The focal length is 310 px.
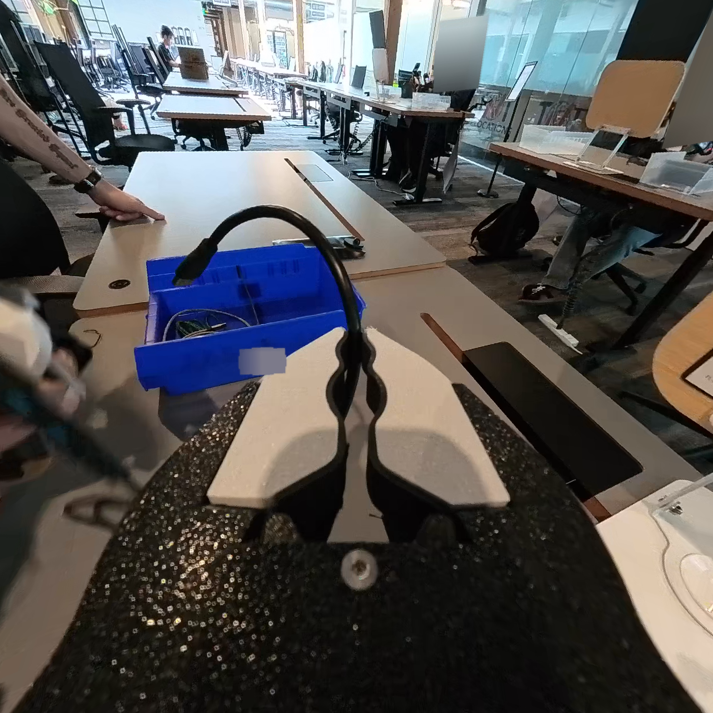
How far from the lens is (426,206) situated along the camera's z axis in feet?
10.526

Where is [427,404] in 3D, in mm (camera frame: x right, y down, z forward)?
(20, 14, 88)

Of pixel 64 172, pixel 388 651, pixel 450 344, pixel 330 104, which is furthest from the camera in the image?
pixel 330 104

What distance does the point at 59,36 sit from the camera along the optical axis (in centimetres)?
411.1

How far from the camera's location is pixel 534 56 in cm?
370.5

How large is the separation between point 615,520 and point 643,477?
8.7 cm

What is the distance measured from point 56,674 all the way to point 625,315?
8.429 feet

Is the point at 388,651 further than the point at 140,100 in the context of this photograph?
No

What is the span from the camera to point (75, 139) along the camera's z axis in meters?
3.917

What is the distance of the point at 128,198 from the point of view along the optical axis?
0.758 m

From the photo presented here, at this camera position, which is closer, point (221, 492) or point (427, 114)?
point (221, 492)

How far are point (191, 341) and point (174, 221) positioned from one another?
64.0cm

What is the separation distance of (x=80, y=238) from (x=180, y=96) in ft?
5.299

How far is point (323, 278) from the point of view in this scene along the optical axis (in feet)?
1.874

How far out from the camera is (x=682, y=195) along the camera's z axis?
1.202 m

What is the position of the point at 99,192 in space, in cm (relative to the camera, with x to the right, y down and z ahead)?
(-60.6, -38.7, 72.7)

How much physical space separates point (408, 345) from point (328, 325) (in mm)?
168

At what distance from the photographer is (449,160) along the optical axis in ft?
9.868

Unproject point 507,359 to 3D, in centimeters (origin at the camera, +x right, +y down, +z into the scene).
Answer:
(25.4, 0.5, 51.9)

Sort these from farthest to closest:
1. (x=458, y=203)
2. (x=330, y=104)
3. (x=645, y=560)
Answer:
(x=330, y=104)
(x=458, y=203)
(x=645, y=560)

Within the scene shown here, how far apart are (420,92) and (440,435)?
12.927 feet

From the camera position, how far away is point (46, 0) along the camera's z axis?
406.6cm

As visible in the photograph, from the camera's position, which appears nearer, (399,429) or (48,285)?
(399,429)
